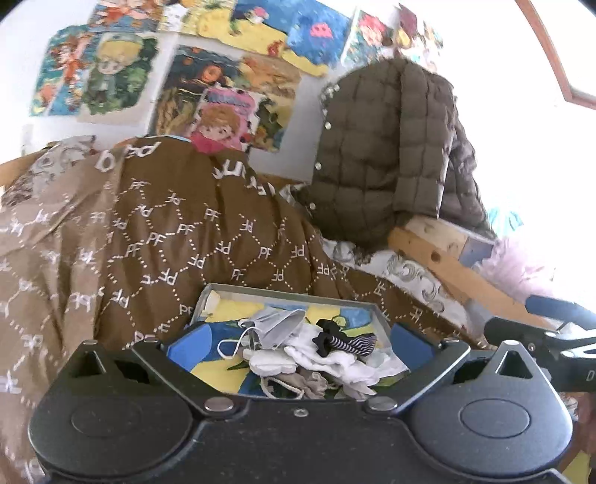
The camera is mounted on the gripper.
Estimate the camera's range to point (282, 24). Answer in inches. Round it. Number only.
33
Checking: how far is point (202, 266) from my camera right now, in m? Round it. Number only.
0.53
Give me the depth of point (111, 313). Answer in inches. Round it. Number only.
13
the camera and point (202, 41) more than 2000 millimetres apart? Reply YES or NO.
NO
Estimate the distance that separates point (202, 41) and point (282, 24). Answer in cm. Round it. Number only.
33
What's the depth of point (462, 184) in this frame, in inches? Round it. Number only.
32
